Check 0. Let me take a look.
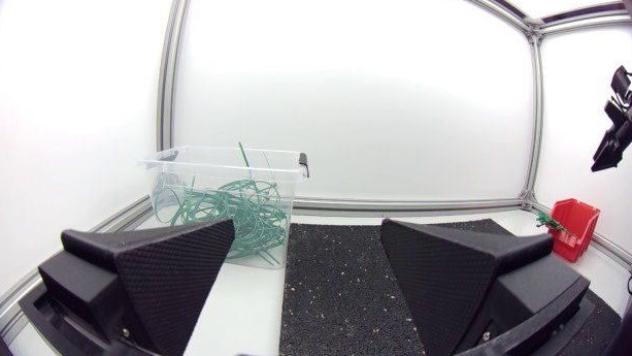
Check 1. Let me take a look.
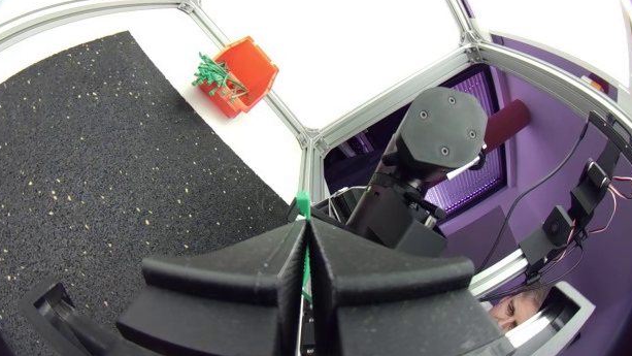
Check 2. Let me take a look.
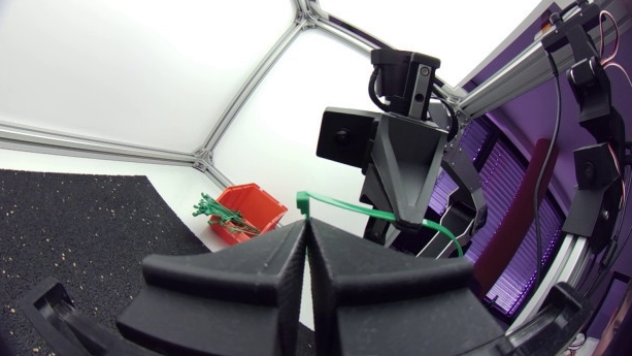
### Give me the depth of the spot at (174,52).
Approx. 18 in

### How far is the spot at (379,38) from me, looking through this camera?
Approx. 28 in

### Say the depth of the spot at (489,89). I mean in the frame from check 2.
Approx. 19 in

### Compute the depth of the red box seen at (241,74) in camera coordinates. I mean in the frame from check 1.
Approx. 24 in

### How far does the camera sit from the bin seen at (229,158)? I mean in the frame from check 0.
Approx. 18 in

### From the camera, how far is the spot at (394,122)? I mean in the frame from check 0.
Approx. 24 in

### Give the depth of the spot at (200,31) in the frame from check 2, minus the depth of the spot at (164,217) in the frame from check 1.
9 in

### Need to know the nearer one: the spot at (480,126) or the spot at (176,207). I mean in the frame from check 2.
The spot at (176,207)

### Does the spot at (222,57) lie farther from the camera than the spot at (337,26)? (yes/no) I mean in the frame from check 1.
No

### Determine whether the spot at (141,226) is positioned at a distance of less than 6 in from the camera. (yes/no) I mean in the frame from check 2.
No

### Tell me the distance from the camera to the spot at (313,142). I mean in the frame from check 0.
Approx. 24 in

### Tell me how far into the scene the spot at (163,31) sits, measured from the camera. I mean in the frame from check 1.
Approx. 16 in

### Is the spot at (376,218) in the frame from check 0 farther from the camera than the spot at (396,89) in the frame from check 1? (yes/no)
No

